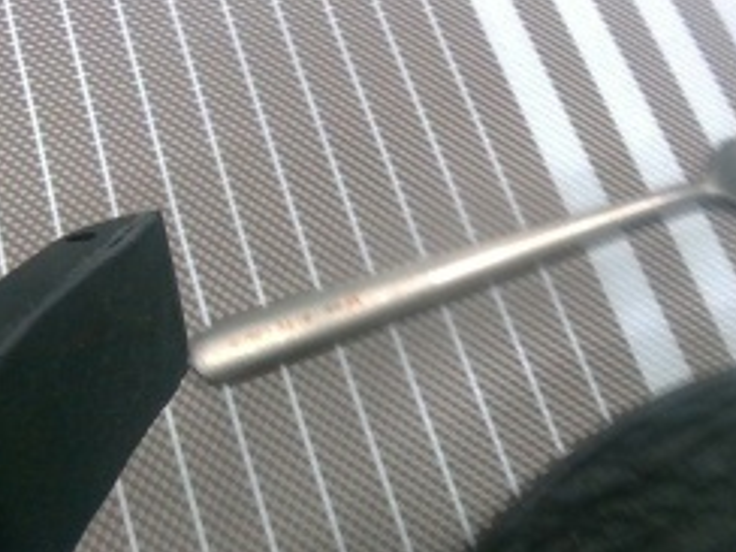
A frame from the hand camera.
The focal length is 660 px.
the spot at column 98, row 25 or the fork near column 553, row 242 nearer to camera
the fork near column 553, row 242
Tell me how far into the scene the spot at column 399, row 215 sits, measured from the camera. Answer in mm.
about 161 millimetres
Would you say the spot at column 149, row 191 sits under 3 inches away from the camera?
no
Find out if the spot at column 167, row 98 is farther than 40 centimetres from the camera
no
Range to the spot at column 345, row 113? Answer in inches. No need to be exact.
about 7 inches
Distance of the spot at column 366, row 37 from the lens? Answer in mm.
about 178 millimetres
